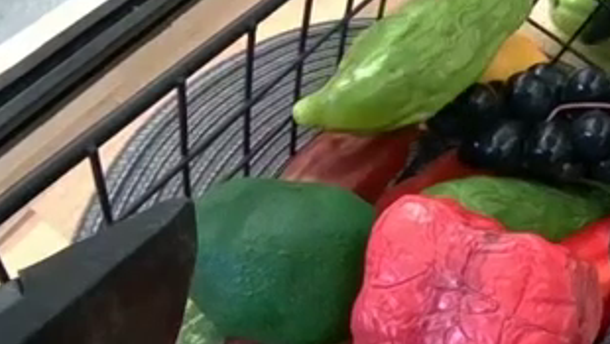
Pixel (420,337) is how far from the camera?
15.4 centimetres
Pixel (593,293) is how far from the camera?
16.3 centimetres
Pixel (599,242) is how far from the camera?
23.2 centimetres
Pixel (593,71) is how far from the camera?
23.8 centimetres
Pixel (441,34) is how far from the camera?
23.3 centimetres
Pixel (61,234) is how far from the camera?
26.4 centimetres
